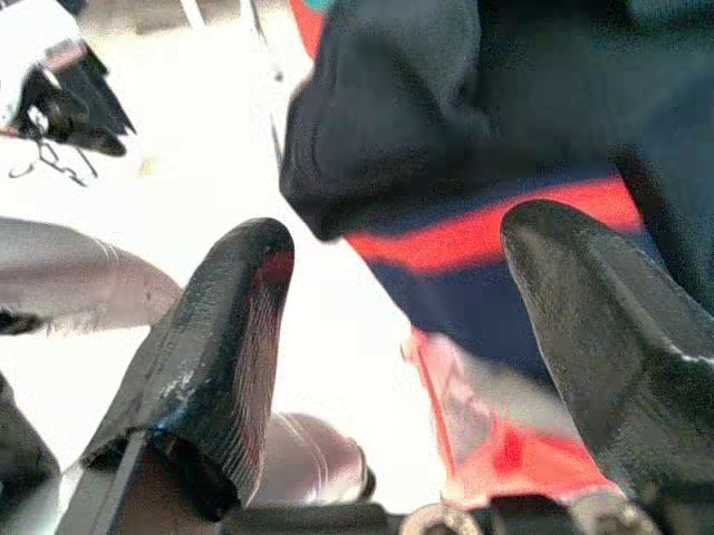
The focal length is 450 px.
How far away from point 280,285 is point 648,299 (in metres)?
0.059

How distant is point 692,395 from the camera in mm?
56

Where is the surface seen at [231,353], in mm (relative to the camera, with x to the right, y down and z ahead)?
(-17, 12, 60)

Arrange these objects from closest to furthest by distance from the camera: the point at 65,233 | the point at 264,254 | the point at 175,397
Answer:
the point at 175,397 < the point at 264,254 < the point at 65,233

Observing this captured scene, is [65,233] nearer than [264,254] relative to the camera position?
No

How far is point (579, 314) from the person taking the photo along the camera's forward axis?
0.074 meters

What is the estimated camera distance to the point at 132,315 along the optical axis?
412 mm

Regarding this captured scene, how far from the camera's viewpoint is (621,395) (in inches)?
2.57

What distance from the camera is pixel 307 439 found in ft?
1.259

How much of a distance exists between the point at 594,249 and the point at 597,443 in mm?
31

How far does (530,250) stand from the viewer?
92mm

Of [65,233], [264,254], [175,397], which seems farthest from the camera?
[65,233]

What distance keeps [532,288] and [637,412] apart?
3.3 cm

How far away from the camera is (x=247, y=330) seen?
0.064 metres

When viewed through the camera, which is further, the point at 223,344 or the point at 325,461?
the point at 325,461

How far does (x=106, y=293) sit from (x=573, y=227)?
390mm

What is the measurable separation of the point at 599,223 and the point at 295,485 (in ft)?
1.121

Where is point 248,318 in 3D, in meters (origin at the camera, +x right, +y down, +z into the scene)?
(-0.016, 0.008, 0.065)

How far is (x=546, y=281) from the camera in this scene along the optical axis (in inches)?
3.37

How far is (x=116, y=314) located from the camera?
39.7 centimetres

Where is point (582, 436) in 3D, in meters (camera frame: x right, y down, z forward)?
(0.039, 0.031, 0.078)

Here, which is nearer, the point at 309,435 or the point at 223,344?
the point at 223,344
